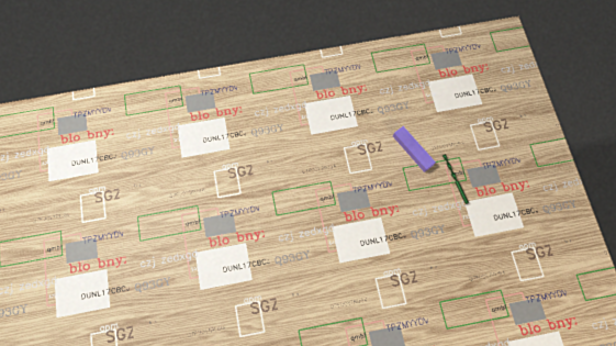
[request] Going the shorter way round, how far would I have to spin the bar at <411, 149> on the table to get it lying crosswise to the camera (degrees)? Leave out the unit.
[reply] 52
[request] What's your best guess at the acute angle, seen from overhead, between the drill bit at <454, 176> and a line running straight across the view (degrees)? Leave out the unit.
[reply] 70
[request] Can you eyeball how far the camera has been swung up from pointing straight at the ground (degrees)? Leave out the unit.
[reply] 18
